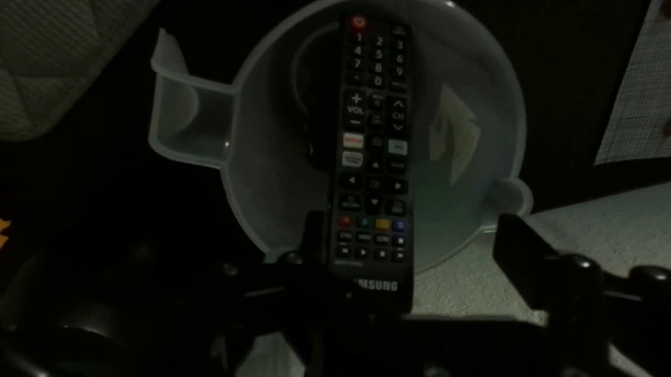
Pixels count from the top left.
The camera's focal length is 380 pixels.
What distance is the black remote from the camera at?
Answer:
Approx. 7.5 in
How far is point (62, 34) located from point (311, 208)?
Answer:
Approx. 6.7 in
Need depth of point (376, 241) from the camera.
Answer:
Approx. 7.1 in
